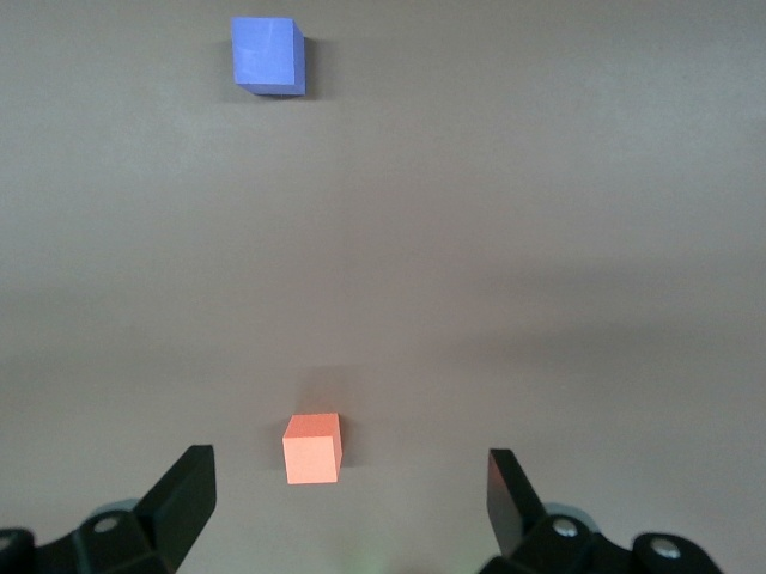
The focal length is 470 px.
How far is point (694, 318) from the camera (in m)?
0.571
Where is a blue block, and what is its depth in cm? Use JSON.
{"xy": [267, 44], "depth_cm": 45.0}
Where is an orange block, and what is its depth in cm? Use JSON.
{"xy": [312, 435], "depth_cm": 55.3}
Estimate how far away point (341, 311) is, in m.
0.572
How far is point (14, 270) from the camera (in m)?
0.561
